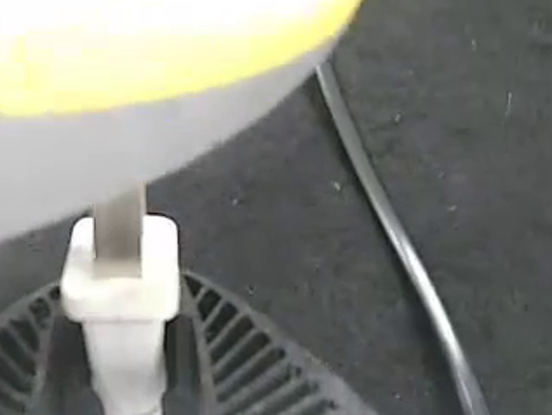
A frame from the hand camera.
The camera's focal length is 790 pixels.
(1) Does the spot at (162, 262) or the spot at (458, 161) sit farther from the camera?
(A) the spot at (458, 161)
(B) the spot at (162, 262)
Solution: (A)
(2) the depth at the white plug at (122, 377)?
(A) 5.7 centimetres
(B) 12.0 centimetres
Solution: (B)
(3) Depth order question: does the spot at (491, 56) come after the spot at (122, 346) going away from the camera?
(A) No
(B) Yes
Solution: (B)
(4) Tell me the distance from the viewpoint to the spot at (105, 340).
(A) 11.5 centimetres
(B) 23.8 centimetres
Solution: (A)
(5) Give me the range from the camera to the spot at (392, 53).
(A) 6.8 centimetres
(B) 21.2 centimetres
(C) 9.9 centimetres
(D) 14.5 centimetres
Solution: (B)
